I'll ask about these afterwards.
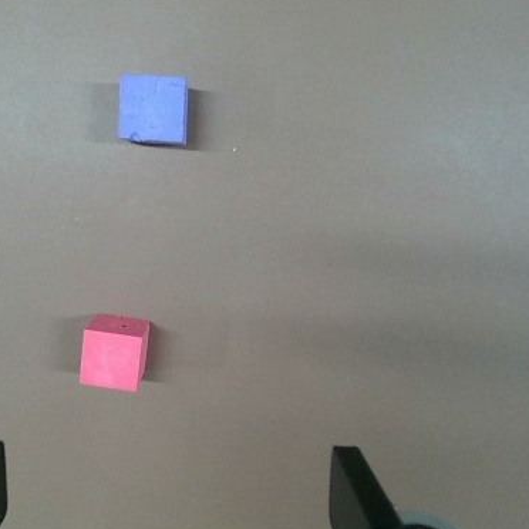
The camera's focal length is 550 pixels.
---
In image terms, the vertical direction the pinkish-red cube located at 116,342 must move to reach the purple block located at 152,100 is up.
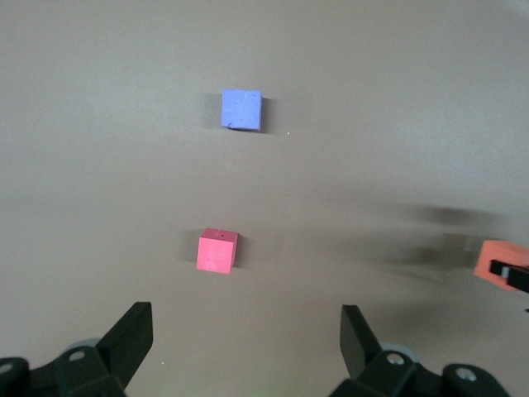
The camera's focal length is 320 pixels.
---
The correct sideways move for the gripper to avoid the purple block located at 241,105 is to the right.
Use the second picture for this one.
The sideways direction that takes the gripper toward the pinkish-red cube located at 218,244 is left.
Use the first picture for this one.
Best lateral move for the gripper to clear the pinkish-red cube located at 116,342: right.
